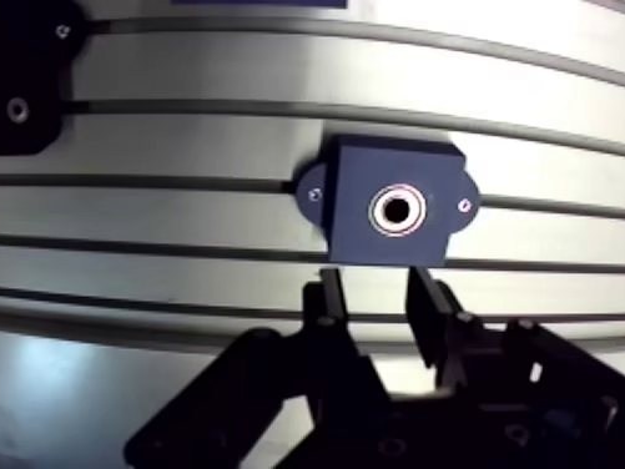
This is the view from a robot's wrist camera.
How far into the scene is the slotted desk seen at x=139, y=210, counting from the camera?
307 mm
How far into the scene is the blue housing seen at x=357, y=175, counting from the camera?
268 mm
What's the spatial distance between the blue housing seen at x=357, y=175 and the slotted desk seen at x=139, y=210?
144 mm
Do you know how wide the blue housing seen at x=357, y=175 is?
79 mm
